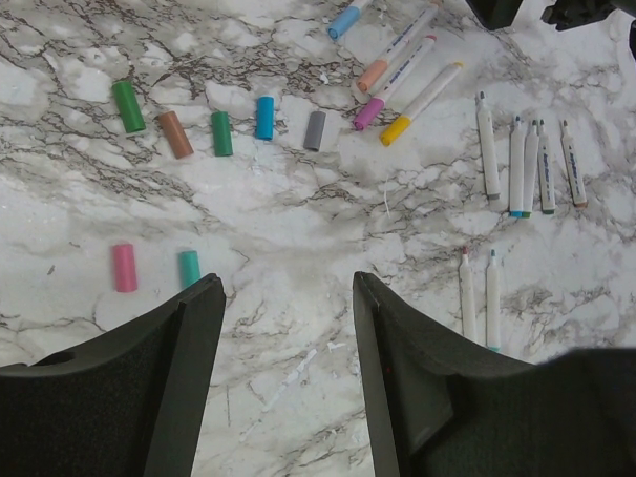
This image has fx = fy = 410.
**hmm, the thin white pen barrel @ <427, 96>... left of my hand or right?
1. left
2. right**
2

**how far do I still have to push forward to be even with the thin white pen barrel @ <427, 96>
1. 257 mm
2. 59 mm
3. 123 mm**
1

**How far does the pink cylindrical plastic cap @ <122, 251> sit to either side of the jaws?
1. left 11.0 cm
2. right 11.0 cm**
1

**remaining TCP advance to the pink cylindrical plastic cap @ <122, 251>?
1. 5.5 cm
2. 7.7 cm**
2

